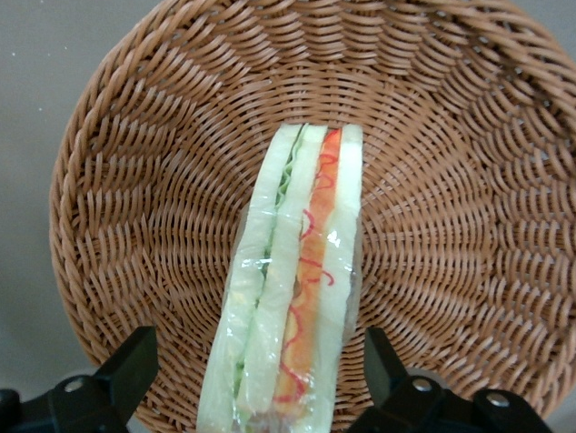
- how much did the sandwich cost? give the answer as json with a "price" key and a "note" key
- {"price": null, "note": "can't tell the price from the photo"}
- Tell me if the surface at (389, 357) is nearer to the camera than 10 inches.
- yes
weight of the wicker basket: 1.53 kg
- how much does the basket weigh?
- the basket weighs 1.53 kg.
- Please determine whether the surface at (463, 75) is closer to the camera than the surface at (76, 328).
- yes
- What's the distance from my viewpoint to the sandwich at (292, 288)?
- 5.4 inches
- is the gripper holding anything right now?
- no, the gripper's fingers are open and don't seem to be holding anything.
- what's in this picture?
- a plastic-wrapped sandwich with white bread and green and orange fillings lies in a round brown wicker basket, with two black gripper fingers at the bottom edge.
